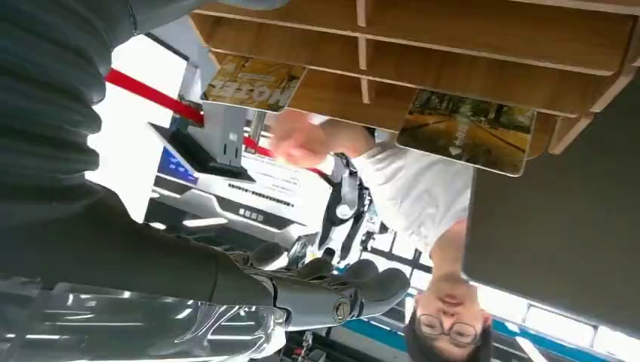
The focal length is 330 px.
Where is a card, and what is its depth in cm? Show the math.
Position in the image: (472, 131)
Opposite edges: (406, 114), (529, 144)
Apparent span = sqrt((529 - 406)^2 + (144 - 114)^2) = 127 px
Real span: about 5.4 cm
Distance = focal length * real span / apparent span = 330 * 5.4 / 127 = 14.0 cm
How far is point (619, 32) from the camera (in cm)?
12.0
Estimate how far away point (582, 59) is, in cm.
12.2
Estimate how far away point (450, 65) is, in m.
0.158
